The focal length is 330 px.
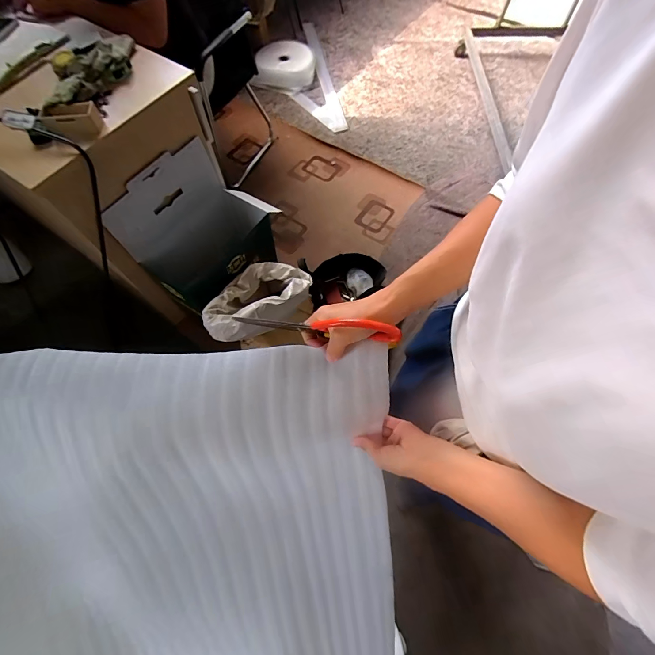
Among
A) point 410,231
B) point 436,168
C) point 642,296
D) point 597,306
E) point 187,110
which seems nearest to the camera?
point 642,296

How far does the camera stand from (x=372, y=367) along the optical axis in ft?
1.26

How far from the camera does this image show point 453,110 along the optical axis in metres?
1.99

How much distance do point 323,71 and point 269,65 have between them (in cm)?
35.9

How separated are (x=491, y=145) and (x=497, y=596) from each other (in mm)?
2024

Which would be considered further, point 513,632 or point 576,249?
point 513,632

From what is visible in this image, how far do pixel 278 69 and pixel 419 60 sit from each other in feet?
3.15

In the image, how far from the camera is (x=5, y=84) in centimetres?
81.3

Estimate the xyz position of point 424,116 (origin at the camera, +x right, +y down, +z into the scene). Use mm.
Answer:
(576, -1256, 1978)

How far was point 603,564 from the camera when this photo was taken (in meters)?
0.24

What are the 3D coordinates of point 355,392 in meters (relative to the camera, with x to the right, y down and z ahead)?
(0.034, 0.078, 0.396)

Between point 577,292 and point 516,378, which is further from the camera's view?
point 516,378

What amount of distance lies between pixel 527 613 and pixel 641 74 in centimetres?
142.6

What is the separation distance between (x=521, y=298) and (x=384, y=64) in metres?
2.66

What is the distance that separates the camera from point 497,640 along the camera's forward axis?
3.320ft

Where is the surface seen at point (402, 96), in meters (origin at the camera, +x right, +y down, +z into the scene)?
(0.469, -1.440, 2.064)

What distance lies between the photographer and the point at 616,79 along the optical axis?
0.524 feet

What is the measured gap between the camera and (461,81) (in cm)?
208.4

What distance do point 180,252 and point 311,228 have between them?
687 mm

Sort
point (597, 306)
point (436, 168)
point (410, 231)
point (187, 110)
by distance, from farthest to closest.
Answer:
point (436, 168) > point (410, 231) > point (187, 110) > point (597, 306)

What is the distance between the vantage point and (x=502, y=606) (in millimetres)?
1037

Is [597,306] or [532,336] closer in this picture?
[597,306]

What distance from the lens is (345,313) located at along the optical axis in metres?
0.36
